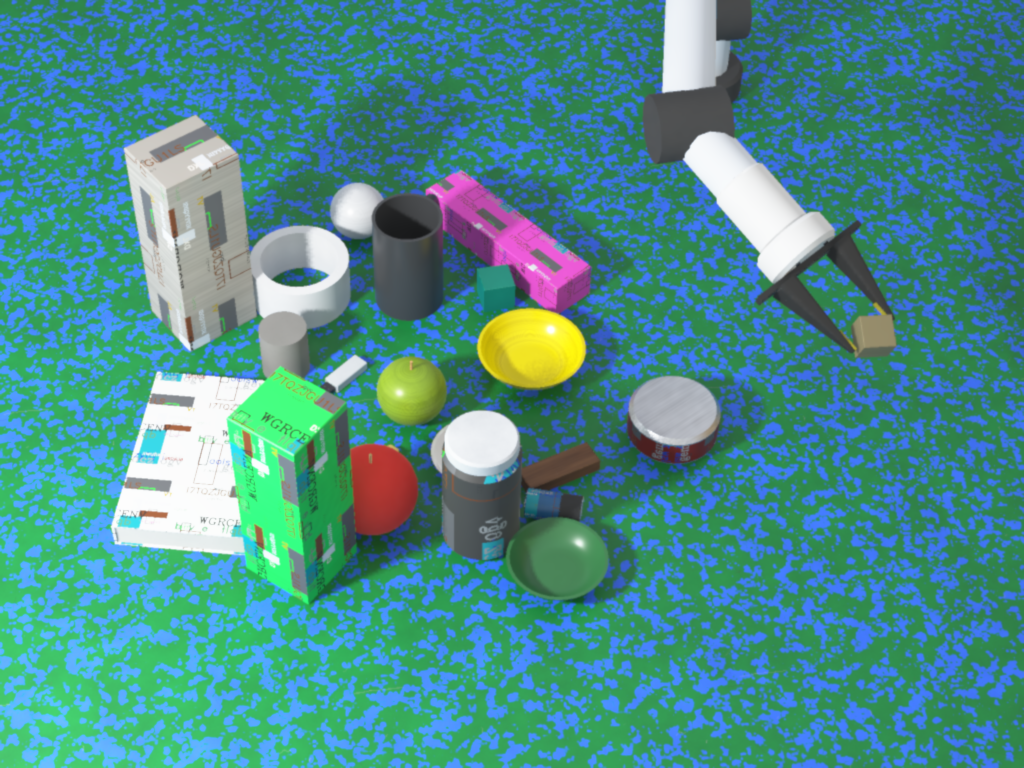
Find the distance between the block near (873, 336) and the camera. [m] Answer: Maybe 1.65 m.
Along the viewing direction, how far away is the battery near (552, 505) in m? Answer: 1.65 m, roughly.
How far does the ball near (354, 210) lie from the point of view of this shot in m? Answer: 1.87 m or so.
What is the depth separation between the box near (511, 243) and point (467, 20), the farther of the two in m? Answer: 0.30 m more distance.
